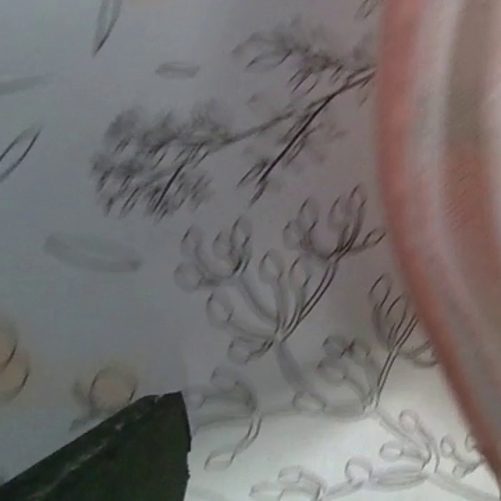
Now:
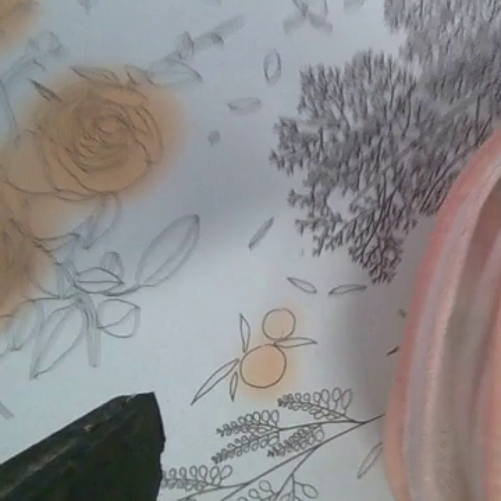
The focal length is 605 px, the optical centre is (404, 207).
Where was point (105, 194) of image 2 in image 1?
out of view
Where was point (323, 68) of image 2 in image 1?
out of view
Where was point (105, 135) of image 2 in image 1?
out of view
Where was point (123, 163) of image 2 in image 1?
out of view
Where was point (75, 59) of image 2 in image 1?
out of view
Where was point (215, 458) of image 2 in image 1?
out of view
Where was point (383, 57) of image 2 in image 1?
out of view
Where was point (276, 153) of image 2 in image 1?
out of view
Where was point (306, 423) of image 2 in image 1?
out of view
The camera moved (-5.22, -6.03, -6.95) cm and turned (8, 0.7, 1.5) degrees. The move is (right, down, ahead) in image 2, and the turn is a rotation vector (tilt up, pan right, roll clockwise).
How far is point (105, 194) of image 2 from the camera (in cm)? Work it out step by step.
Match in image 1: out of view, so can't triangulate
Estimated depth ~ 14.0 cm
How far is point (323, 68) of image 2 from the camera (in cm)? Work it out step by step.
Match in image 1: out of view, so can't triangulate
Estimated depth ~ 15.8 cm
